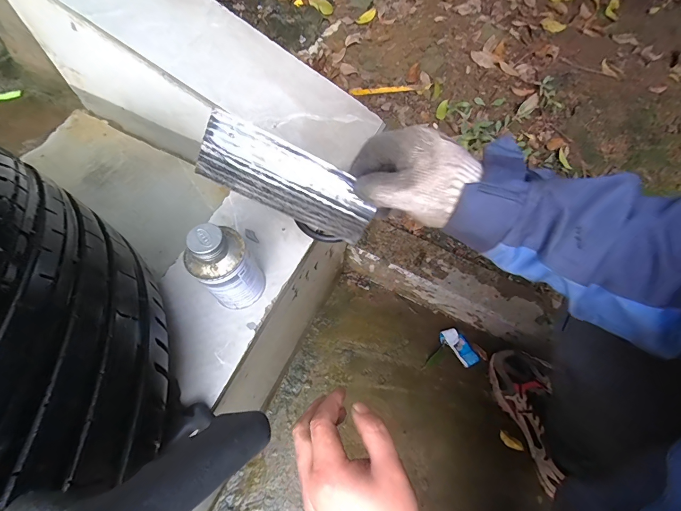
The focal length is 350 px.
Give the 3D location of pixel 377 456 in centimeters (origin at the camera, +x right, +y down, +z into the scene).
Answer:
(3.0, 16.4, 28.5)

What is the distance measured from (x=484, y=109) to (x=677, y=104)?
50.2 centimetres

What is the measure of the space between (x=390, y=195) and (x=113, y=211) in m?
0.52

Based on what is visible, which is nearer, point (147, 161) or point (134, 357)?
point (134, 357)

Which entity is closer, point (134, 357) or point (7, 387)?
point (7, 387)

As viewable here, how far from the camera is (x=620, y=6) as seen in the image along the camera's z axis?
1.01 m

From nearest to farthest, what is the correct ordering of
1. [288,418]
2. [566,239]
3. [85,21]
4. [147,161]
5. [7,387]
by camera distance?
[7,387] < [566,239] < [85,21] < [147,161] < [288,418]

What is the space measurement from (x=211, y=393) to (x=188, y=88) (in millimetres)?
401

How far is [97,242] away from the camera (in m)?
0.32

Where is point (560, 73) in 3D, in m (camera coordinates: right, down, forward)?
(0.587, -0.486, 0.933)

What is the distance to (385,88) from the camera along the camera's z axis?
88.2 cm

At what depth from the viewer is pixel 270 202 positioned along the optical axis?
1.197ft

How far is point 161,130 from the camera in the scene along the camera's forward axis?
0.61 metres

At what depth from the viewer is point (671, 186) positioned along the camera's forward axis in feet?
2.74

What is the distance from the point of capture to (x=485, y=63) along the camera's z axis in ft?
3.03

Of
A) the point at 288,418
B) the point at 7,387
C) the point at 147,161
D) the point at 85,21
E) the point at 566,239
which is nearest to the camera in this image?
the point at 7,387

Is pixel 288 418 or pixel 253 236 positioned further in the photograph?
pixel 288 418

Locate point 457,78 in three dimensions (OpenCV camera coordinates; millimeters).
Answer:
(308, -466, 919)

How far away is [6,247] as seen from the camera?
0.741 ft

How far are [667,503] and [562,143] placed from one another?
0.82 metres

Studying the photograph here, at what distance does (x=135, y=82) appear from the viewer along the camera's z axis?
525mm

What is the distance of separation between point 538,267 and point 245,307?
321mm

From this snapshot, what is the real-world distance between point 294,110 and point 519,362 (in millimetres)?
643
